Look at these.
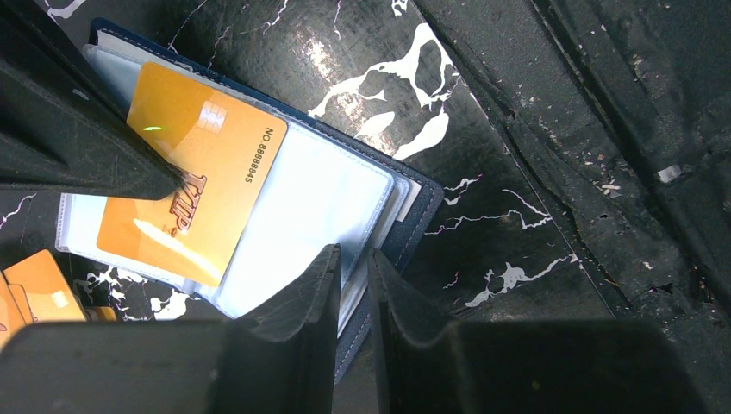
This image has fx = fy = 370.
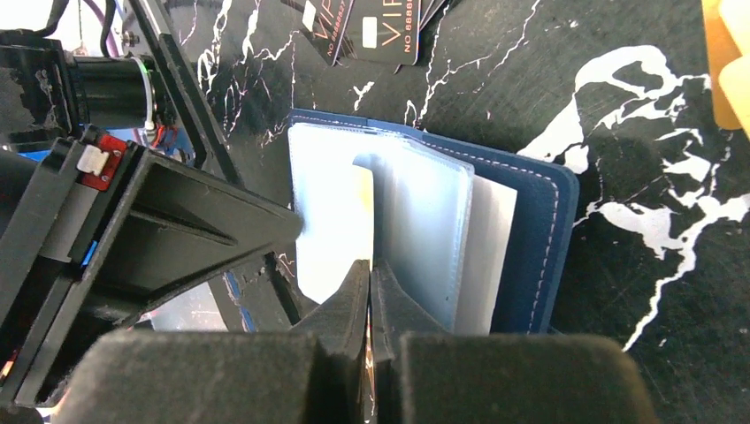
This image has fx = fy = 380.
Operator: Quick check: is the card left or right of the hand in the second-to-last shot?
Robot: left
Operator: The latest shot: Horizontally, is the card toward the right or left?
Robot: right
